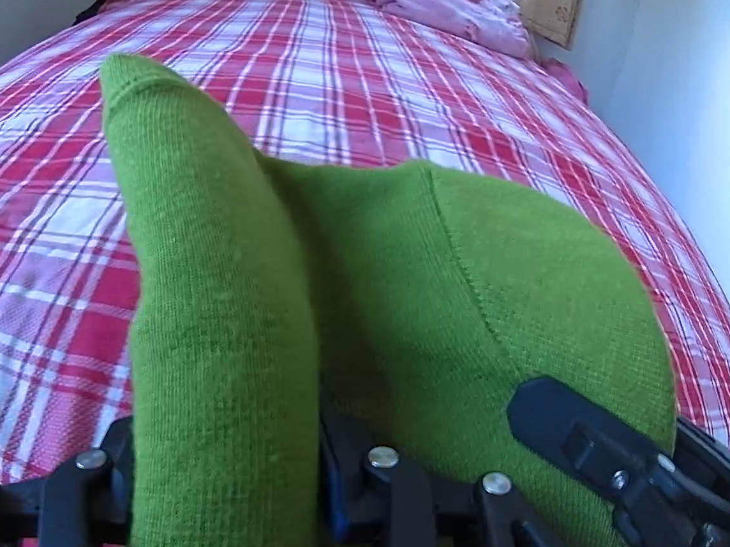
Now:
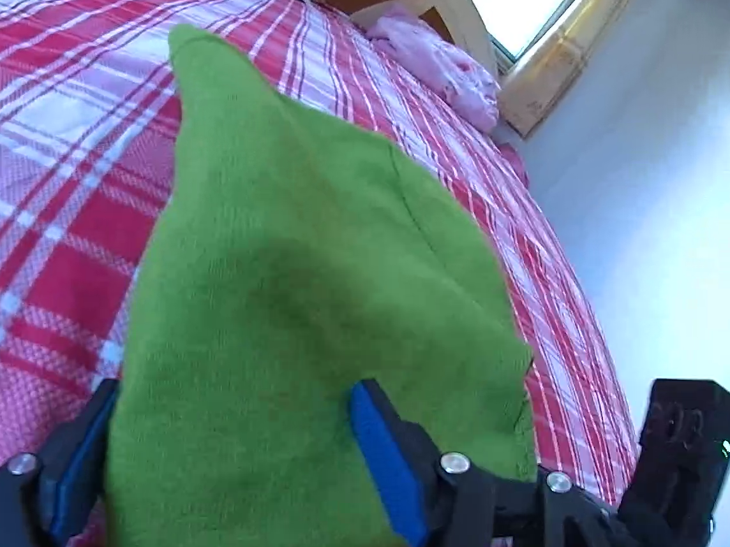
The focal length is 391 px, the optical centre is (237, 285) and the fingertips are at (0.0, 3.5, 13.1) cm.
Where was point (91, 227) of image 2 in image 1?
[105, 293]
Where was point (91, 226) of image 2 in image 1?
[105, 292]
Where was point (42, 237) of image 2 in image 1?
[73, 310]
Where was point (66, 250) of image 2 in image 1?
[90, 314]
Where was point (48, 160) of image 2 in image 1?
[72, 254]
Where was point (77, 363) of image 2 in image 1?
[99, 383]
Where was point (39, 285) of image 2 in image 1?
[74, 341]
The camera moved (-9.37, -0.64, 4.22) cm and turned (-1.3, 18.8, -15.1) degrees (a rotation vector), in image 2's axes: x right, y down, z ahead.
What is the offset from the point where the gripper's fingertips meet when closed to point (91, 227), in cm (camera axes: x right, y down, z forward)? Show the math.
In image 1: (105, 293)
Lens distortion: small
Corrected for the turn = (105, 293) rotated by (1.3, -18.8, 15.1) degrees = (-57, 224)
Shift in x = -57 - 91 = -148 px
Pixels from centre = -57 - 237 = -294 px
Depth = (focal length × move right - pixels from centre × move ahead) / shift = (391 × (-9.37) - (-294) × 4.22) / (-148) = (-3663.67 - (-1240.68)) / (-148) = -2422.99 / (-148) = 16.4 cm
Right of the camera ≈ -6.5 cm
Down from the camera ≈ -2.6 cm
Offset = (right, down, depth) - fingertips = (-6.5, -2.6, 16.4) - (0.0, 3.5, 13.1) = (-6.5, -6.1, 3.3) cm
If I closed now, would that point be between the fingertips? no
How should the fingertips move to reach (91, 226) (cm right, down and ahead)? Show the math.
In image 1: (105, 292)
Lens distortion: small
Corrected for the turn = (105, 292) rotated by (1.3, -18.8, 15.1) degrees = (-56, 223)
Shift in x = -56 - 91 = -147 px
Pixels from centre = -56 - 237 = -293 px
Depth = (focal length × move right - pixels from centre × move ahead) / shift = (391 × (-9.37) - (-293) × 4.22) / (-147) = (-3663.67 - (-1236.46)) / (-147) = -2427.21 / (-147) = 16.5 cm
Right of the camera ≈ -6.5 cm
Down from the camera ≈ -2.7 cm
Offset = (right, down, depth) - fingertips = (-6.5, -2.7, 16.5) - (0.0, 3.5, 13.1) = (-6.5, -6.2, 3.4) cm
If I closed now, would that point be between the fingertips? no
